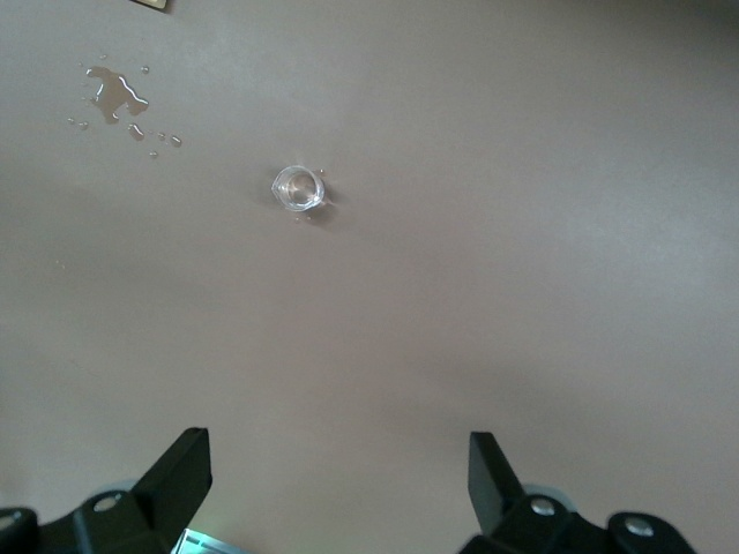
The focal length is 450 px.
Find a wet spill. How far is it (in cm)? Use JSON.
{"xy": [117, 96], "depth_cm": 52.5}
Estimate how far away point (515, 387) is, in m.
0.571
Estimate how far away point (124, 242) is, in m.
0.556
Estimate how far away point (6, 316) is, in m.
0.579
